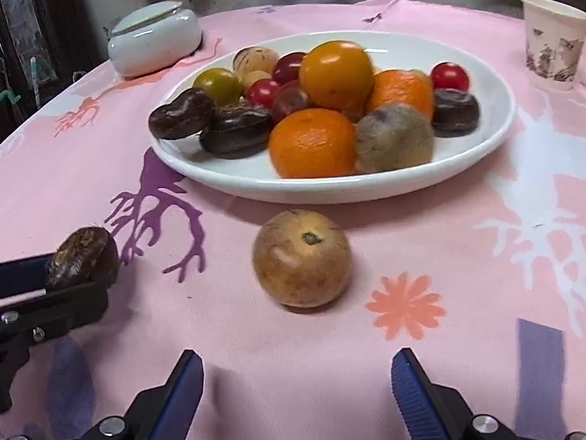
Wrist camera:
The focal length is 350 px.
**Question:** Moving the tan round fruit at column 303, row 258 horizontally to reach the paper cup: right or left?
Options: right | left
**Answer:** right

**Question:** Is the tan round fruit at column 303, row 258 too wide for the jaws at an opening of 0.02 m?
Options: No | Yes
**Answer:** Yes

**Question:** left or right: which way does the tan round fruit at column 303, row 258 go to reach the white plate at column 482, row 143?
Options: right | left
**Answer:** right

